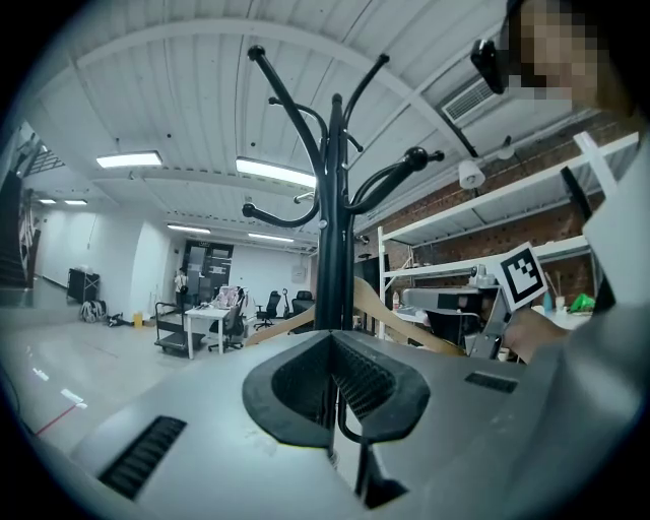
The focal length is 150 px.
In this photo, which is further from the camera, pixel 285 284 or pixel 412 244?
pixel 285 284

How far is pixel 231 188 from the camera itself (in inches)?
83.75

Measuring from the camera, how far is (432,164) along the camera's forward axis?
1681 millimetres

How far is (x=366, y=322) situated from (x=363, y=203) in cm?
266.6

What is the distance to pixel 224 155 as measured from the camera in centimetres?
166.1

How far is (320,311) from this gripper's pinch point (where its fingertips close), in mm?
71

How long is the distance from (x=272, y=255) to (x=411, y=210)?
436.8 cm

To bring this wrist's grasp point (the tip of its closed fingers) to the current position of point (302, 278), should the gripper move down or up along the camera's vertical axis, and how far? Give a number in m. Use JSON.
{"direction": "down", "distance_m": 0.666}

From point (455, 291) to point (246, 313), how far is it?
3.000m

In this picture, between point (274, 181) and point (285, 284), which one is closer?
point (274, 181)

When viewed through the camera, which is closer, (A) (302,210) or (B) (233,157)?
(B) (233,157)

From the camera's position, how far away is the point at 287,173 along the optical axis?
159.9cm

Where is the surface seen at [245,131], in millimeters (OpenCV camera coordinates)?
(-949, -1477, 1355)

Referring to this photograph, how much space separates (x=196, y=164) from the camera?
169.2cm

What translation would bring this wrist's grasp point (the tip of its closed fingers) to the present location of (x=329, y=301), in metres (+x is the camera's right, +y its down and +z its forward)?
(-0.005, -0.002, 0.069)

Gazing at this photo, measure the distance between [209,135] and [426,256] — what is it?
315.4cm

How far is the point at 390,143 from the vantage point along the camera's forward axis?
1.511 m

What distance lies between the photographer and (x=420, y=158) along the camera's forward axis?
108 mm

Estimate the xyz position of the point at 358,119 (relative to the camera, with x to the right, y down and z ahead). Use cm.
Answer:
(32.4, -144.2, 125.0)

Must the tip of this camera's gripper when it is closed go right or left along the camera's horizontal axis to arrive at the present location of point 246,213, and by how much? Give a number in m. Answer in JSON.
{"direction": "left", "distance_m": 0.133}

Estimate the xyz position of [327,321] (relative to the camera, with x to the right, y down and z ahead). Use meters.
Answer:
(0.001, 0.075, 0.174)

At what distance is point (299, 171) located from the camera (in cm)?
160.6

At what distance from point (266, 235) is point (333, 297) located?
13.658ft

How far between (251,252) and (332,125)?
5260 mm

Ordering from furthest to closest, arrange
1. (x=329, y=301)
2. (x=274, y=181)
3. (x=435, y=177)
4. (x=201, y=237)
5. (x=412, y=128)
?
1. (x=201, y=237)
2. (x=274, y=181)
3. (x=435, y=177)
4. (x=412, y=128)
5. (x=329, y=301)

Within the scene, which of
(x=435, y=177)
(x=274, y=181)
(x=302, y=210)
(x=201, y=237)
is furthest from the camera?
(x=201, y=237)

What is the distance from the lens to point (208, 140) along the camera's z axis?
4.456 feet
